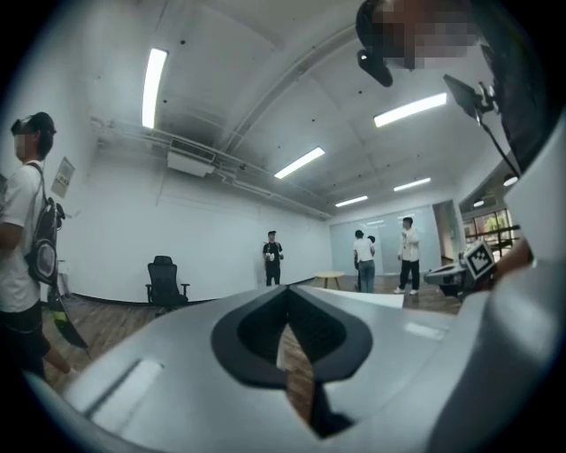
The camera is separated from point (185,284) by 1.63m.
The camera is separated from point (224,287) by 2.64m.
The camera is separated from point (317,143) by 2.80m.
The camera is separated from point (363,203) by 4.86m.
